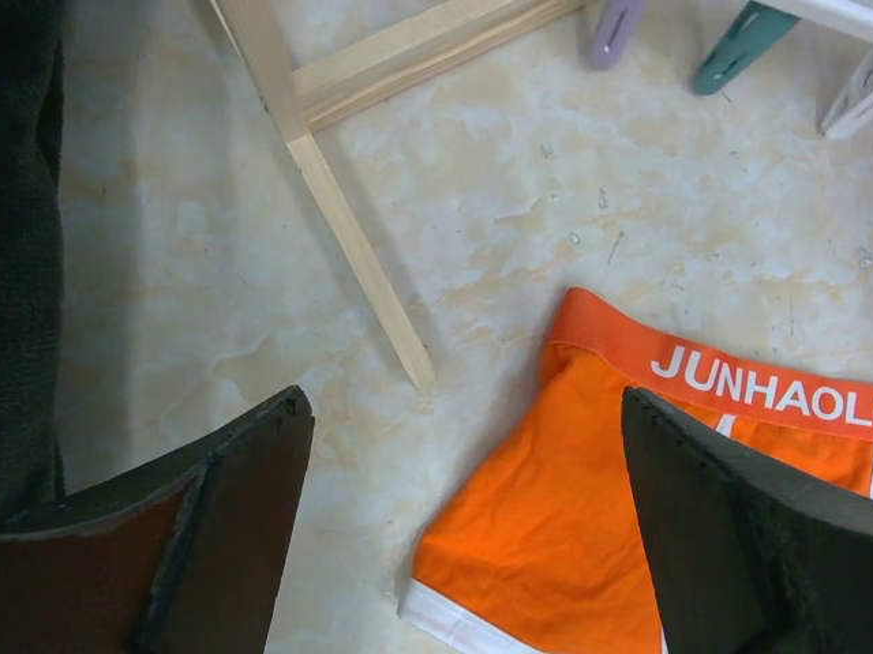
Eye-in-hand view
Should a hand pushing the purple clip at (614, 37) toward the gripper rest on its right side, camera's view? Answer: yes
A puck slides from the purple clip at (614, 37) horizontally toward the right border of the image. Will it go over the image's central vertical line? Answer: no
